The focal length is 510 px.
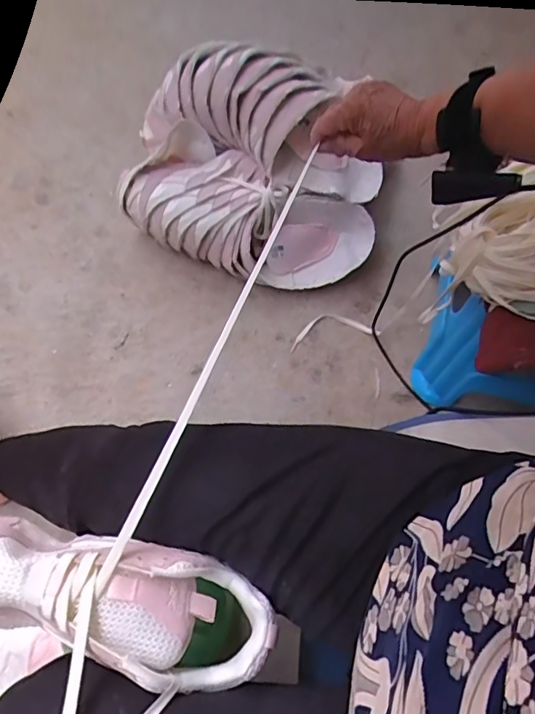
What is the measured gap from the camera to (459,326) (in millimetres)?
755

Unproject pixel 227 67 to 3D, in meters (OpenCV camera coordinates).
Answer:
(-0.059, -0.432, 0.768)

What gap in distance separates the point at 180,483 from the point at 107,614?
4.08 inches

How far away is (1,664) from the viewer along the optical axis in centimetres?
58.8

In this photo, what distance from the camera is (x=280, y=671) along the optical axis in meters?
0.496

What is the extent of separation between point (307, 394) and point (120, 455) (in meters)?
0.447

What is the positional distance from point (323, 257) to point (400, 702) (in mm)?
716

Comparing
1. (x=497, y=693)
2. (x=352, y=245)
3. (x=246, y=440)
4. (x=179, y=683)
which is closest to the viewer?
(x=497, y=693)

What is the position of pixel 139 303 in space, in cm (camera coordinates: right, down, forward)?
(-22.5, -9.4, 90.0)

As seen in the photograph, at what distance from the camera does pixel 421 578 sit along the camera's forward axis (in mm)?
301

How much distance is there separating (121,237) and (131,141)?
25.6 cm

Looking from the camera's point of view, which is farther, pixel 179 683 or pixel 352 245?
pixel 352 245

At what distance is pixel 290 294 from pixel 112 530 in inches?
22.31

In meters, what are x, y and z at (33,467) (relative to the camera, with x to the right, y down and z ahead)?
(-0.256, 0.120, 0.562)

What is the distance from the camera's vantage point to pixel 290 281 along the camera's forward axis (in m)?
0.904

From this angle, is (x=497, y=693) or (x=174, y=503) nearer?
(x=497, y=693)

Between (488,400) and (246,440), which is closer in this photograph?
(246,440)

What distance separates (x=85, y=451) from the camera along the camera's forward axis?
48.6 centimetres

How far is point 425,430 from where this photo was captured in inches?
21.21

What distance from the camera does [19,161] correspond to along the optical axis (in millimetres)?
956

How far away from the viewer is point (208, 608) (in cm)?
38.7

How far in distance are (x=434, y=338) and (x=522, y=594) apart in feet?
2.070

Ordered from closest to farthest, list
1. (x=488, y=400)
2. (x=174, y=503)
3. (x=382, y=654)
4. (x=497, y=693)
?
(x=497, y=693) → (x=382, y=654) → (x=174, y=503) → (x=488, y=400)
